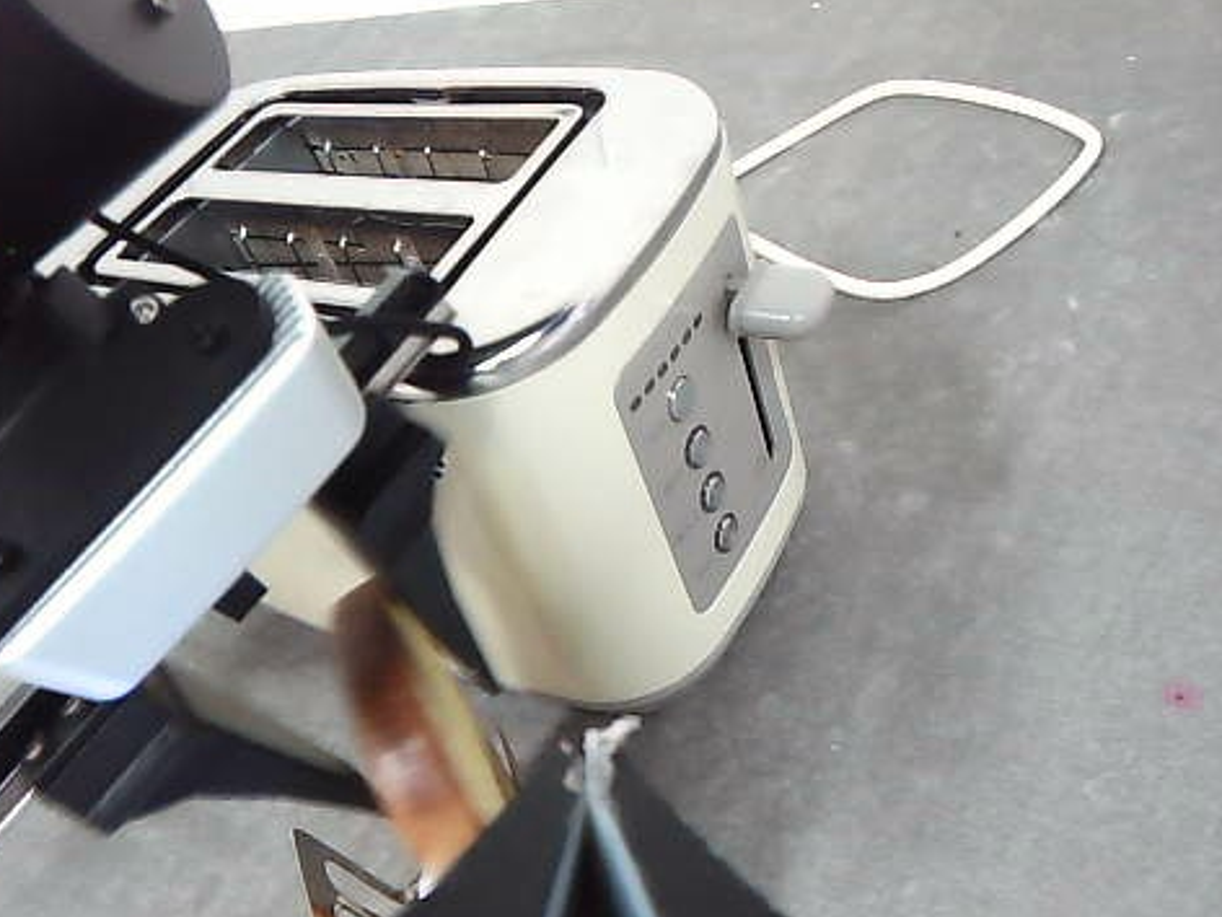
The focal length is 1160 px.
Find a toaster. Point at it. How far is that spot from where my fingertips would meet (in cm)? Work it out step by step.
Where the fingertips would meet: at (602, 773), depth ≈ 13.4 cm
Toaster: at (620, 493), depth ≈ 34.7 cm
Ahead = object depth - fingertip depth = 34.7 - 13.4 = 21.3 cm
Right of the fingertips ≈ 0.5 cm
Down from the fingertips ≈ -4.2 cm
Distance = √(ahead² + right² + down²) = √(21.3² + 0.5² + (-4.2)²) = 21.7 cm
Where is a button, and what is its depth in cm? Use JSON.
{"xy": [682, 395], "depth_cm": 35.5}
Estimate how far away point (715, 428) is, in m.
0.378
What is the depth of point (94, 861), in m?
0.467
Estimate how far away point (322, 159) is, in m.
0.439
